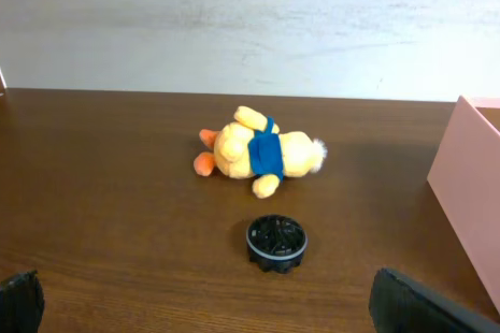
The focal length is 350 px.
the small black round disc grasp width: 50 mm
